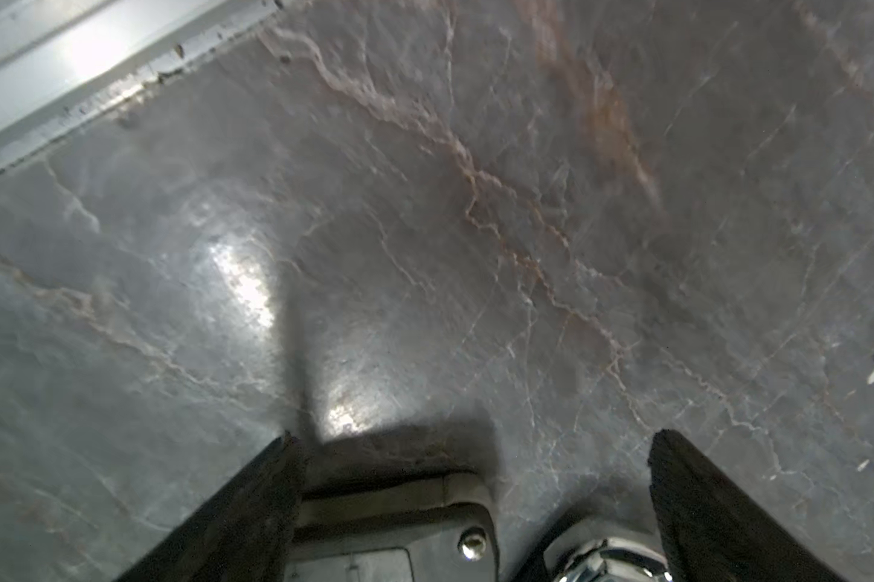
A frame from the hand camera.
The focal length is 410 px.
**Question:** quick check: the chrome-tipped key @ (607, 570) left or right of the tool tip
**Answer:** right

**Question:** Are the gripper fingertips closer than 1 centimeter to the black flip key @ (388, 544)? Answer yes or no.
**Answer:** no

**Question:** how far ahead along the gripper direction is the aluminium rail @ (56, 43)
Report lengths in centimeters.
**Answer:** 1.8

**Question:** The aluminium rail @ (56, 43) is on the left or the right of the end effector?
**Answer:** left

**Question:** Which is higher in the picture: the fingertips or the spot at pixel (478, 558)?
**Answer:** the fingertips

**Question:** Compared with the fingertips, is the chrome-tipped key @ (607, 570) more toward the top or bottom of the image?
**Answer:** bottom

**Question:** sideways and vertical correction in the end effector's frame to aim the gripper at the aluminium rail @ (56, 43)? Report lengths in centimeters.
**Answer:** left 7.6, then up 8.4

